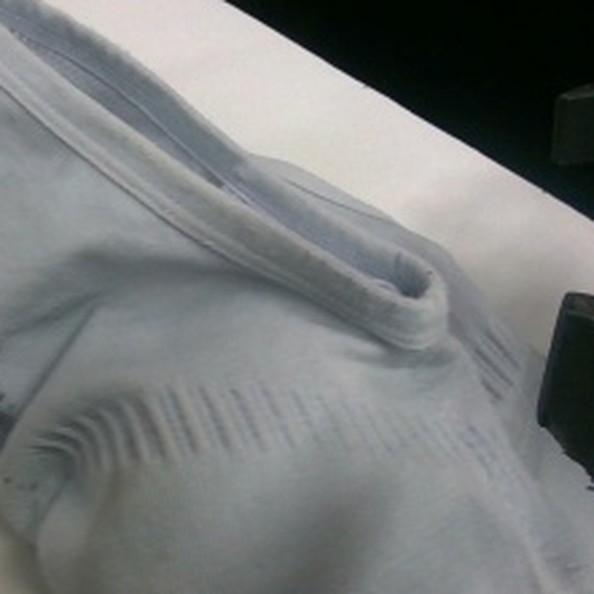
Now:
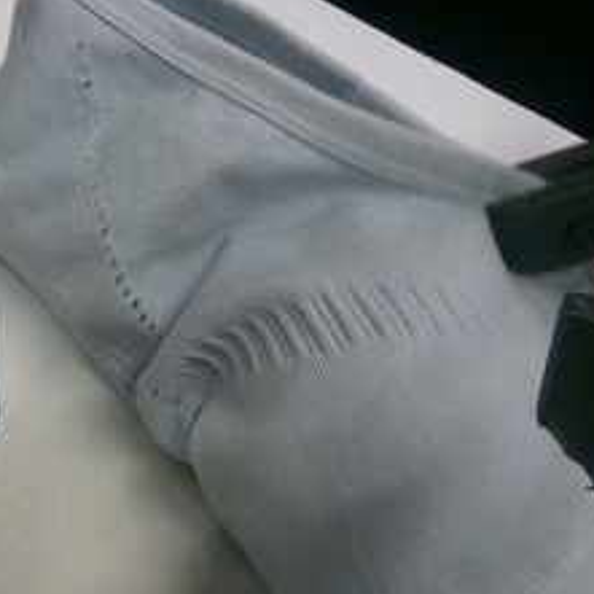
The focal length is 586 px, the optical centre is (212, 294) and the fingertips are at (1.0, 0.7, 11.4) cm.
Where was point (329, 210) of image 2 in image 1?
[196, 300]
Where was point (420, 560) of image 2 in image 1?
out of view
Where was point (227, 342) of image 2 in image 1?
[77, 433]
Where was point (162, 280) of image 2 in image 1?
[21, 356]
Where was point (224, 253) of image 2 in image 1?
[82, 336]
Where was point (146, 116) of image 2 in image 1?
[14, 184]
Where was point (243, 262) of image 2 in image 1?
[99, 347]
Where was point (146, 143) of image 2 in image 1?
[8, 214]
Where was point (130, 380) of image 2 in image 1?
out of view
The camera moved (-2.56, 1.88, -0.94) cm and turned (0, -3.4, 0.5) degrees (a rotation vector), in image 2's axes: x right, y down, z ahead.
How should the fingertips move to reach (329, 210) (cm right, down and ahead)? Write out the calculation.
Same point in image 1: (196, 300)
Lens distortion: small
Corrected for the turn = (196, 300) rotated by (0, 3.4, -0.5) degrees = (231, 300)
Shift in x = 231 − 329 = -98 px
Pixels from centre = 231 − 212 = 19 px
Depth = (focal length × move right − pixels from centre × move ahead) ÷ shift = (586 × (-2.56) − 19 × (-0.94)) ÷ (-98) = (-1500.16 − (-17.86)) ÷ (-98) = -1482.3 ÷ (-98) = 15.1 cm
Right of the camera = (x − centre x) × depth ÷ focal length = (329 − 212) × 15.1 ÷ 586 = 3.0 cm
Down from the camera = (y − centre y) × depth ÷ focal length = (210 − 294) × 15.1 ÷ 586 = -2.2 cm
From the fingertips = (right, down, depth) − fingertips = (3.0, -2.2, 15.1) − (1.0, 0.7, 11.4) = (2.0, -2.9, 3.7) cm
Between the fingers? no
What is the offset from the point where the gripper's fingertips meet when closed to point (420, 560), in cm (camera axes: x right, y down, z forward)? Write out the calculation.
Same point in image 1: out of view, so can't triangulate
Estimated depth ≈ 12.7 cm
Right of the camera = (x − centre x) × depth ÷ focal length = (420 − 212) × 12.7 ÷ 586 = 4.5 cm
Down from the camera = (y − centre y) × depth ÷ focal length = (560 − 294) × 12.7 ÷ 586 = 5.8 cm
From the fingertips = (right, down, depth) − fingertips = (4.5, 5.8, 12.7) − (1.0, 0.7, 11.4) = (3.5, 5.1, 1.3) cm
Between the fingers? no
